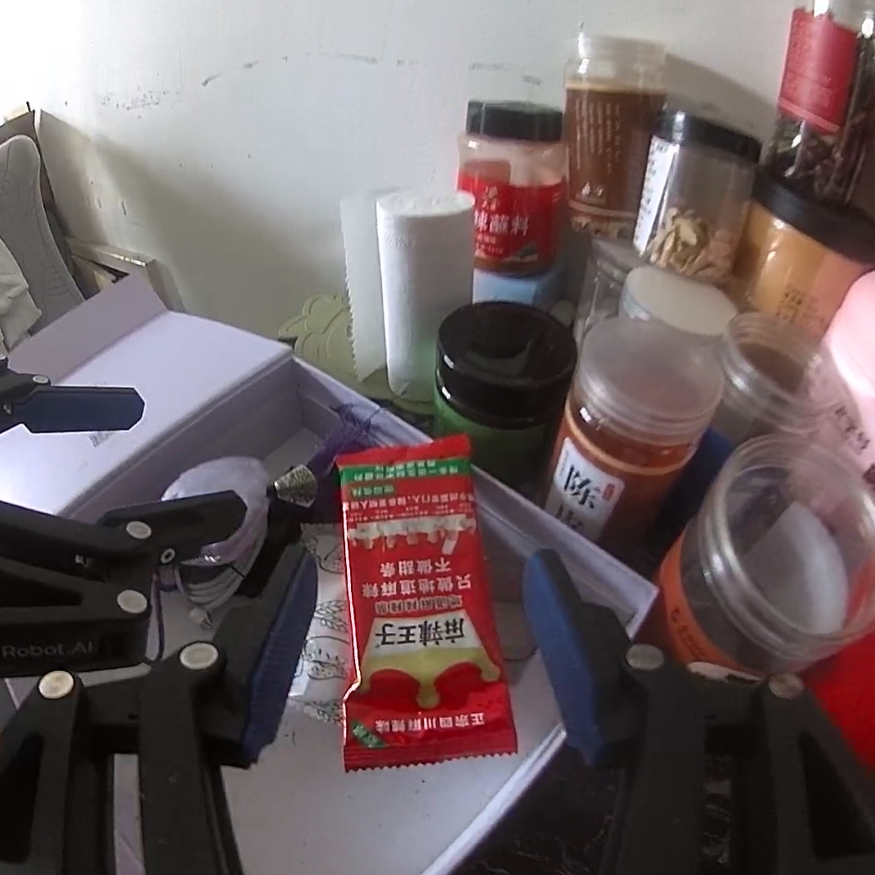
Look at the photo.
Does the red snack packet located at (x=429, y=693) come in narrower than 10 cm?
[A] No
[B] Yes
B
For the red snack packet to reach the spice jar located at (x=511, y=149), which depth direction relative to the camera is needed: farther or closer?
[A] farther
[B] closer
A
The red snack packet stays where it is. Does the spice jar need to move up or down in the image to get there?
[A] down
[B] up
A
